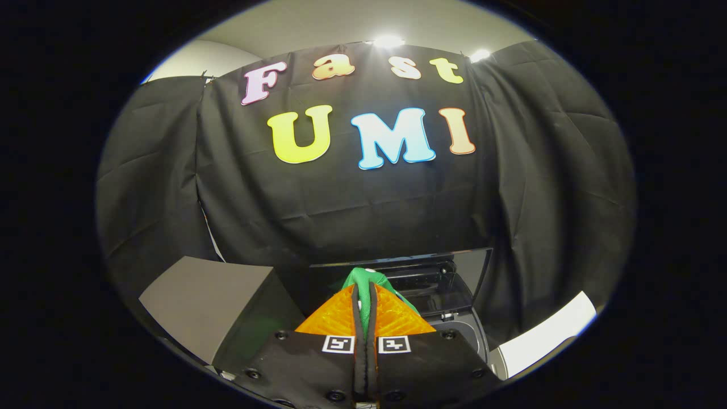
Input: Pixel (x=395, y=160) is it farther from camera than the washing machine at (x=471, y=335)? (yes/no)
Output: yes
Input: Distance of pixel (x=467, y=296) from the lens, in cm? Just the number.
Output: 34.5
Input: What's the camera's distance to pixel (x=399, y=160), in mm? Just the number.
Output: 822
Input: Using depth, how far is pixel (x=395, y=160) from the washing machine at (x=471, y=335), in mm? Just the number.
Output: 817
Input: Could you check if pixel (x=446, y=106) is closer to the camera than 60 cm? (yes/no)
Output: no
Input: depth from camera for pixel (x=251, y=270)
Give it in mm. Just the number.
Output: 317
